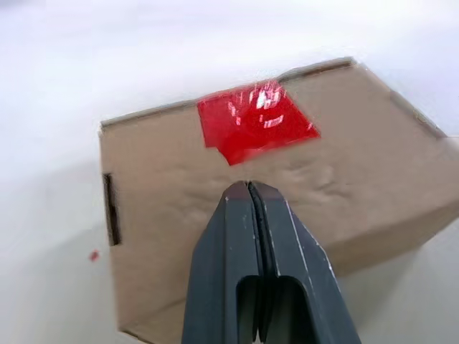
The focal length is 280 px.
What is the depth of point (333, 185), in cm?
10.6
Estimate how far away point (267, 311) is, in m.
0.063
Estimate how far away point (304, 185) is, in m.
0.108
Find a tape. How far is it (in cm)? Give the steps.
Pixel: (254, 124)
Endpoints: (204, 136), (296, 105)
Apparent size = sqrt((296 - 204)^2 + (136 - 105)^2) = 97 px
Physical size: about 4.7 cm
Depth = focal length * physical size / apparent size = 280 * 4.7 / 97 = 13.6 cm
